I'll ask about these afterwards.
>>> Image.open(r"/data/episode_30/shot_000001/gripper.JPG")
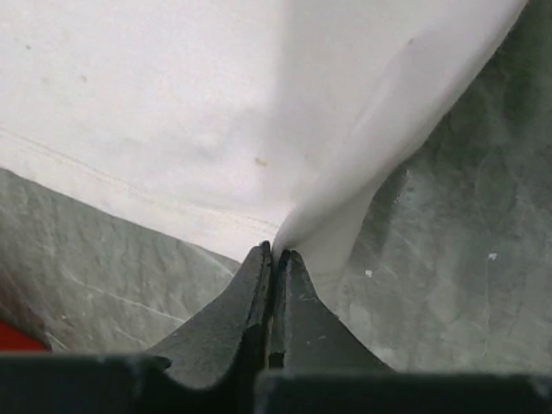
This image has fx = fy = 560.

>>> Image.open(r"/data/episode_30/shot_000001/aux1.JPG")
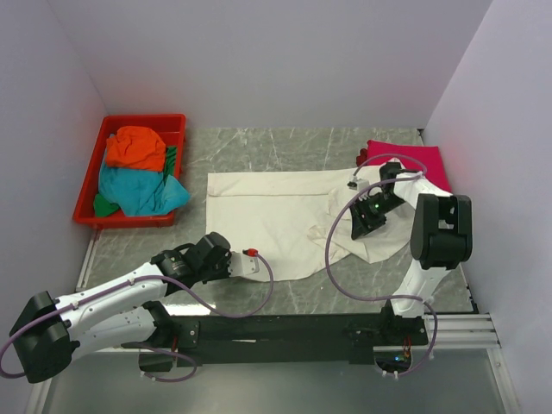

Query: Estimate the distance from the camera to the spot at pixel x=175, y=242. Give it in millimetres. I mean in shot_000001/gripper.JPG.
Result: approximately 239 mm
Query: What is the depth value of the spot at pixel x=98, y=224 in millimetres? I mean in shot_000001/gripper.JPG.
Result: approximately 258 mm
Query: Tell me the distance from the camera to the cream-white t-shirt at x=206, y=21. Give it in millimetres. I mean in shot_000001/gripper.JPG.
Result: approximately 187 mm
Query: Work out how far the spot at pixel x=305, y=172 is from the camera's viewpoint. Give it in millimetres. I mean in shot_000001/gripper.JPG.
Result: approximately 193 mm
